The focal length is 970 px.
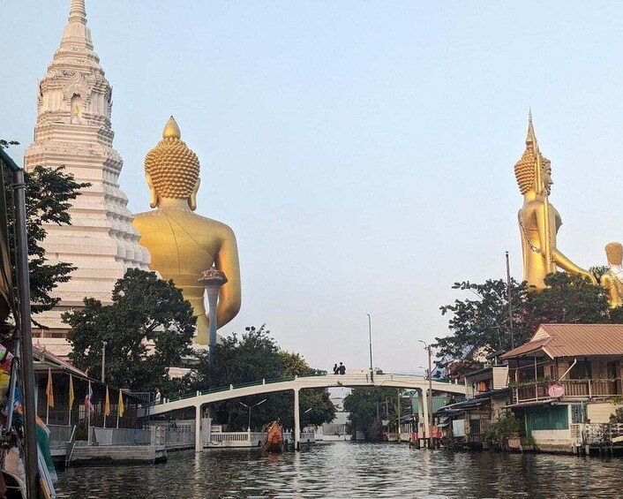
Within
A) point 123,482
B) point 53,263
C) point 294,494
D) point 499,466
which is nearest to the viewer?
point 294,494

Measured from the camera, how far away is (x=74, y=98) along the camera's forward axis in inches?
3017

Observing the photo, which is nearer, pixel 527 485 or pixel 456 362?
pixel 527 485

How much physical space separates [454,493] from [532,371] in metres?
27.6

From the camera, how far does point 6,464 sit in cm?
945

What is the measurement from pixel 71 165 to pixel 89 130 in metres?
3.62

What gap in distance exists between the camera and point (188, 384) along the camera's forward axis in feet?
230

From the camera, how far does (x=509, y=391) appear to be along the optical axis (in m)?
49.7

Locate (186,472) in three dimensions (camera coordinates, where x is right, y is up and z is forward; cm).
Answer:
(-409, -731, 3162)

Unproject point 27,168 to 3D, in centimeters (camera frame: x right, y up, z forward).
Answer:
(-2094, 599, 7125)

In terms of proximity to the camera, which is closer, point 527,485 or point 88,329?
point 527,485

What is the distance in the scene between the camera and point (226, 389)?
2611 inches

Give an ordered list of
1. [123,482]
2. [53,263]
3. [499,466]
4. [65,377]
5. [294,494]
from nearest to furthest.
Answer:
[294,494], [123,482], [499,466], [65,377], [53,263]

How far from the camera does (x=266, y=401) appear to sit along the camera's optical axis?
249ft

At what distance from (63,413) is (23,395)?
3292 centimetres

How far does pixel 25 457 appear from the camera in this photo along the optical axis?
896 centimetres

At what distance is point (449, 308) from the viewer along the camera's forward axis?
66875 millimetres

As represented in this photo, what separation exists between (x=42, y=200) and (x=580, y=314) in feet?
131

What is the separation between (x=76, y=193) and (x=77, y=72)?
4368cm

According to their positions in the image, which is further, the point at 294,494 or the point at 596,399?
the point at 596,399

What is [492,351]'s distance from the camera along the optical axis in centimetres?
6569

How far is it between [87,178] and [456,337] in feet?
99.7

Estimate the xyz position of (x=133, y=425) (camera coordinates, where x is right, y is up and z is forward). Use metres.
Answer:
(-9.87, -9.75, 53.59)
